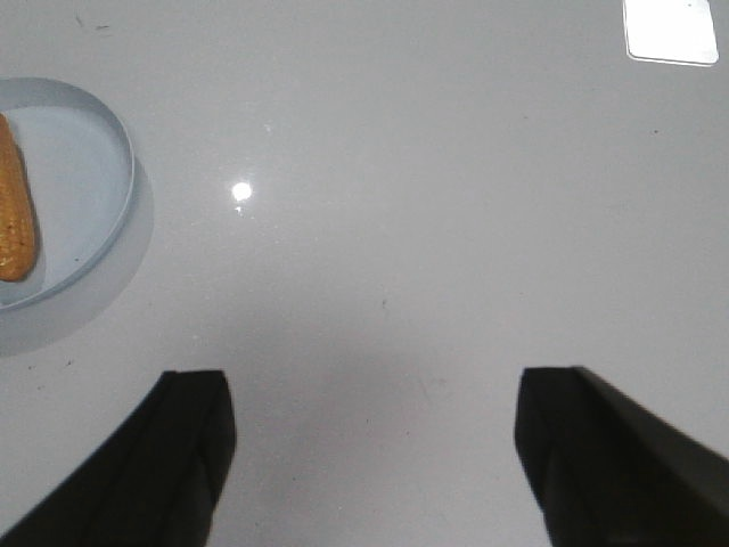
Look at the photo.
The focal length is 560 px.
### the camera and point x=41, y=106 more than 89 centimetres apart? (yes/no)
no

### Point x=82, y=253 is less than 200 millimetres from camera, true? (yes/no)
no

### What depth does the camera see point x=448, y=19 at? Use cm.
Approximately 47.4 centimetres.

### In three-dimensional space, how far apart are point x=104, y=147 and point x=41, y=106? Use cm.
I'd say 6.5 centimetres.

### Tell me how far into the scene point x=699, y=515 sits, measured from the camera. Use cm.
About 6.9 centimetres from the camera.

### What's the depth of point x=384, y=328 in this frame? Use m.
Depth: 0.364 metres.

